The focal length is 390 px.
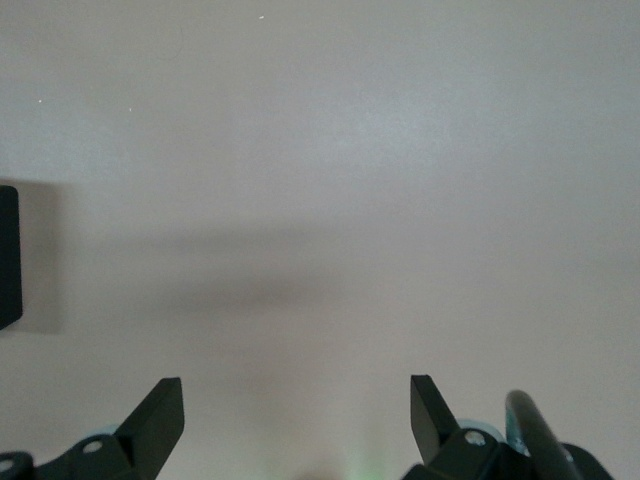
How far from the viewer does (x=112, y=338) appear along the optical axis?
66.2 centimetres

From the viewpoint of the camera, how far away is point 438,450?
0.393 feet

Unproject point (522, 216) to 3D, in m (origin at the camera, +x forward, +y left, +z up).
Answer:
(0.609, -0.317, 0.040)

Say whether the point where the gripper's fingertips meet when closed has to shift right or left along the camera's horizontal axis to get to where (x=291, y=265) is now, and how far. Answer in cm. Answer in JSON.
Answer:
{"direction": "left", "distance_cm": 4.0}

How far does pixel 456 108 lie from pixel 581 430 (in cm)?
59.9

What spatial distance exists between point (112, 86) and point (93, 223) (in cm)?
21.8

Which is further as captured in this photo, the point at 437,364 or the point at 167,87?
the point at 437,364

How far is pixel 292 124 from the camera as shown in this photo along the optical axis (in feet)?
1.940

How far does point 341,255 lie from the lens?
627mm

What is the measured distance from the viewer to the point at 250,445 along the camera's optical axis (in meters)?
0.695

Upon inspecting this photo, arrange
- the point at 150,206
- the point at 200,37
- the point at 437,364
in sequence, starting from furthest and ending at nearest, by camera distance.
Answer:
the point at 437,364, the point at 150,206, the point at 200,37

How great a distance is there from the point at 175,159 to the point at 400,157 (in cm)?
35.1

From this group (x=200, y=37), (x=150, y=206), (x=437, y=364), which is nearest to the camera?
(x=200, y=37)

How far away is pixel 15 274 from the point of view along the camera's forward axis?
0.622m

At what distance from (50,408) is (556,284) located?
0.903 meters

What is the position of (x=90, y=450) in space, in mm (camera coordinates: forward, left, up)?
(102, 62, -55)

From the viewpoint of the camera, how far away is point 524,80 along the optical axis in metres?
0.572

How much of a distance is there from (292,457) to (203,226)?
17.52 inches

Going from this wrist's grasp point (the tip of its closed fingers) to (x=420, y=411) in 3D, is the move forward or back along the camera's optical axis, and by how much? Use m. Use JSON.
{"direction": "back", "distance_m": 0.025}

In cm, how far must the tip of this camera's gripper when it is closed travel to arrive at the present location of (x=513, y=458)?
8.6

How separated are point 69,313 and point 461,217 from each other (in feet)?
2.208

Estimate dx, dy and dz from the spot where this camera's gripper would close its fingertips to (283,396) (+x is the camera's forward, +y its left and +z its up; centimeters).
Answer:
(51.2, 5.8, -21.2)

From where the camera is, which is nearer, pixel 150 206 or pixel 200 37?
pixel 200 37

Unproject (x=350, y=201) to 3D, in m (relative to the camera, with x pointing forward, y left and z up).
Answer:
(0.611, -0.044, 0.063)

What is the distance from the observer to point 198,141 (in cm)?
59.8

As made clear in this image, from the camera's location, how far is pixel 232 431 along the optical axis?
27.19 inches
